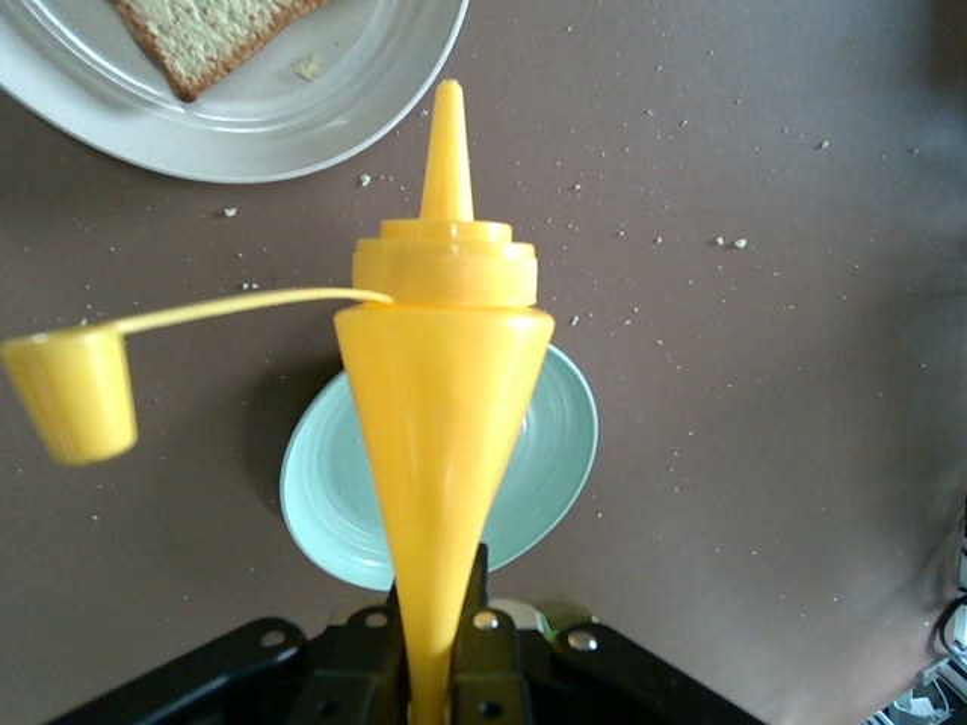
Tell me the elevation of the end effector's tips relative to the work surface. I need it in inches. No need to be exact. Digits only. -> 7
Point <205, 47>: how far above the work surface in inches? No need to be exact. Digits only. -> 1
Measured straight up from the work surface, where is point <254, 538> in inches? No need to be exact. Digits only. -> 0
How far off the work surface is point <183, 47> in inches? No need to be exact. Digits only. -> 1
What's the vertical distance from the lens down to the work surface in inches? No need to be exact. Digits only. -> 12
